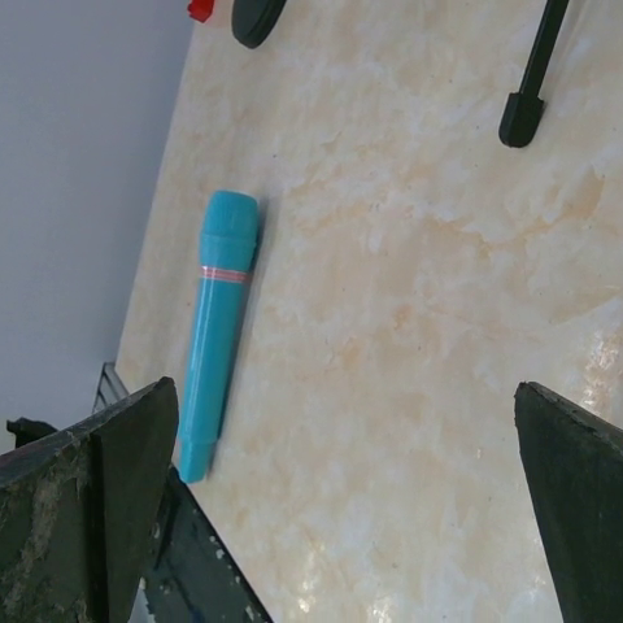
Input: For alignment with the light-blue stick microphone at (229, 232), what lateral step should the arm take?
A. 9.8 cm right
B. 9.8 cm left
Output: B
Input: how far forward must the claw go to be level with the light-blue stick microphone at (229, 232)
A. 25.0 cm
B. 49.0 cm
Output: A
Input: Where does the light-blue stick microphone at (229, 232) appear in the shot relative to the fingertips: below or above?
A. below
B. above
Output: B
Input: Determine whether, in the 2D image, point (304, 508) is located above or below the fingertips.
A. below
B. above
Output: A
